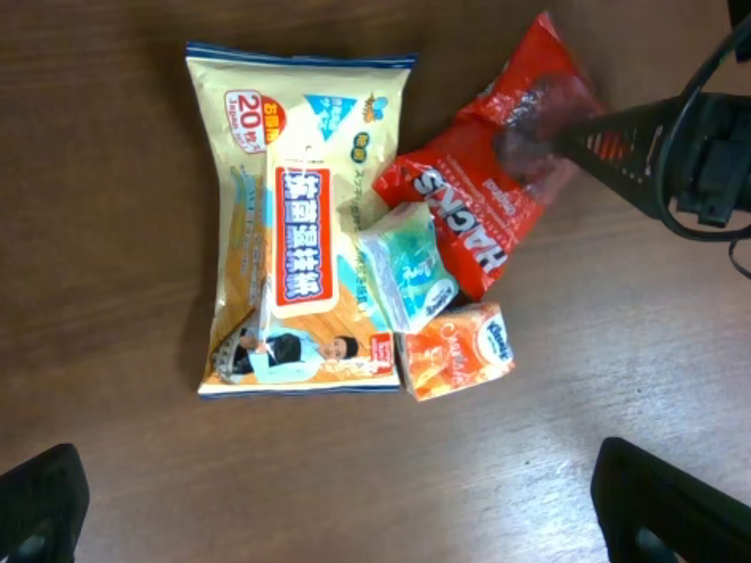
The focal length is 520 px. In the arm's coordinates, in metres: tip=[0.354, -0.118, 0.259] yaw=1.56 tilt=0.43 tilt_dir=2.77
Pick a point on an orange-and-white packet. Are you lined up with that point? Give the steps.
Orange-and-white packet: at (457, 357)
Where the gripper would land: (281, 322)
Error right in the picture ≈ 0.120 m
Error up in the picture ≈ -0.026 m
Picture right, in the arm's axes = (cos(yaw), sin(yaw)) = (cos(1.56), sin(1.56)) = (0.011, 1.000)
Picture up, in the arm's axes = (-sin(yaw), cos(yaw)) = (-1.000, 0.011)
Move = error right × picture right + error up × picture up = 0.120 × (0.011, 1.000) + (-0.026) × (-1.000, 0.011) = (0.027, 0.120) m
Target = tip + move = (0.354, -0.118) + (0.027, 0.120) = (0.381, 0.002) m
Distance to move = √(0.027² + 0.120²) = 0.123 m
Lined up (within 0.02 m)? 0.123 ≥ 0.02, so no
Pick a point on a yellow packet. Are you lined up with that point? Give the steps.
Yellow packet: at (298, 112)
Where the gripper would land: (281, 322)
Error right in the picture ≈ 0.009 m
Error up in the picture ≈ 0.124 m
Picture right, in the arm's axes = (cos(yaw), sin(yaw)) = (cos(1.56), sin(1.56)) = (0.011, 1.000)
Picture up, in the arm's axes = (-sin(yaw), cos(yaw)) = (-1.000, 0.011)
Move = error right × picture right + error up × picture up = 0.009 × (0.011, 1.000) + 0.124 × (-1.000, 0.011) = (-0.124, 0.010) m
Target = tip + move = (0.354, -0.118) + (-0.124, 0.010) = (0.230, -0.108) m
Distance to move = √((-0.124)² + 0.010²) = 0.124 m
Lined up (within 0.02 m)? 0.124 ≥ 0.02, so no
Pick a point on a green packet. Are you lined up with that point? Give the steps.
Green packet: at (414, 283)
Where the gripper would land: (281, 322)
Error right in the picture ≈ 0.082 m
Error up in the picture ≈ 0.025 m
Picture right, in the arm's axes = (cos(yaw), sin(yaw)) = (cos(1.56), sin(1.56)) = (0.011, 1.000)
Picture up, in the arm's axes = (-sin(yaw), cos(yaw)) = (-1.000, 0.011)
Move = error right × picture right + error up × picture up = 0.082 × (0.011, 1.000) + 0.025 × (-1.000, 0.011) = (-0.024, 0.082) m
Target = tip + move = (0.354, -0.118) + (-0.024, 0.082) = (0.330, -0.036) m
Distance to move = √((-0.024)² + 0.082²) = 0.085 m
Lined up (within 0.02 m)? 0.085 ≥ 0.02, so no
